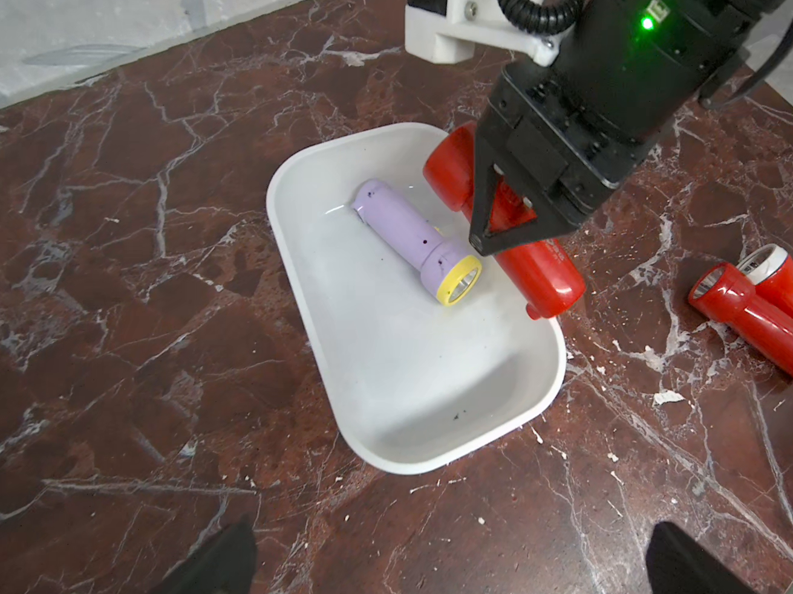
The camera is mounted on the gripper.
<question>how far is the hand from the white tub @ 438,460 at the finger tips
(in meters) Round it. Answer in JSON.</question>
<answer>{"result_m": 0.16}</answer>
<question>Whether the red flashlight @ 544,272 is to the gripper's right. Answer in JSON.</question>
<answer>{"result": true}</answer>
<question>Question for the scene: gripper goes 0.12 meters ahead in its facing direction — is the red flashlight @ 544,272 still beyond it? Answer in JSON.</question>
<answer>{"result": true}</answer>
